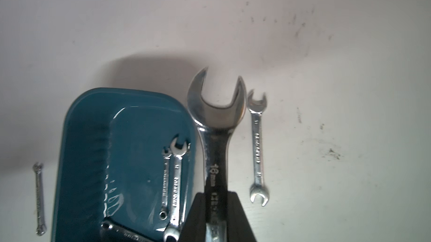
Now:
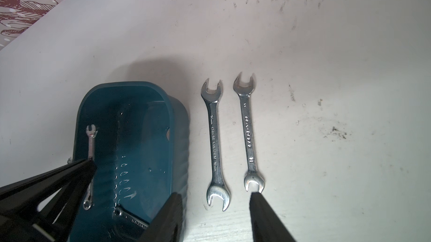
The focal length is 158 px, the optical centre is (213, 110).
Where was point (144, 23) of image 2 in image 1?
[146, 15]
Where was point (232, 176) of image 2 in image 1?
[238, 188]
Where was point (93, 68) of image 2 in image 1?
[72, 56]
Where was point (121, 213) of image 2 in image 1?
[111, 227]
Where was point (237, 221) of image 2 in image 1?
hidden
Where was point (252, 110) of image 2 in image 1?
[262, 128]
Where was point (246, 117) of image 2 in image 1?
[257, 134]
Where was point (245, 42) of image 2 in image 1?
[259, 59]
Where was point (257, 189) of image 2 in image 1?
[261, 201]
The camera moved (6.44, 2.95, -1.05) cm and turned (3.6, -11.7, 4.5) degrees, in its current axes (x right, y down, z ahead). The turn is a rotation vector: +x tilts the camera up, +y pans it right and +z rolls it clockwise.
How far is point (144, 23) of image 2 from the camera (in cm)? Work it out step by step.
In image 1: (146, 15)
Lens distortion: small, but non-square pixels can throw off triangulation
Estimated depth ≈ 29.3 cm
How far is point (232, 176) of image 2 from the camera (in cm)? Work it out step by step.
In image 1: (238, 188)
Lens distortion: small, but non-square pixels can throw off triangulation
Estimated depth ≈ 22.0 cm
